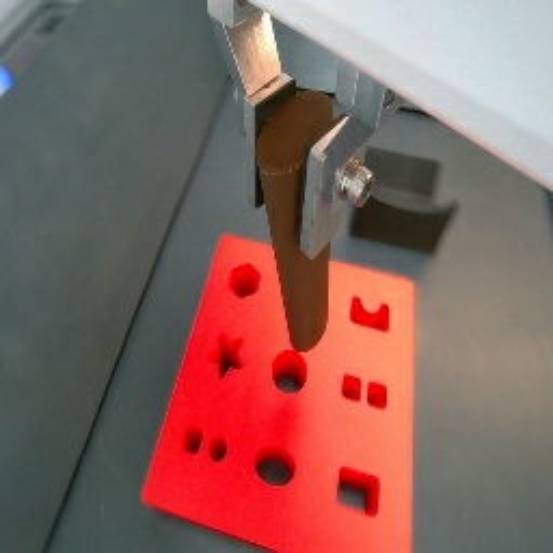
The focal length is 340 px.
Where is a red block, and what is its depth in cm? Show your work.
Pixel: (264, 441)
Endpoints: (180, 375), (411, 431)
Apparent span = √((411 − 180)² + (431 − 375)²) = 238 px
True span ≈ 22.5 cm
Distance from the camera = focal length × true span ÷ apparent span = 340 × 22.5 ÷ 238 = 32.1 cm
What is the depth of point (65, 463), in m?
0.338
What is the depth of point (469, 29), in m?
0.057
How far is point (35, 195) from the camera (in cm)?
35.3
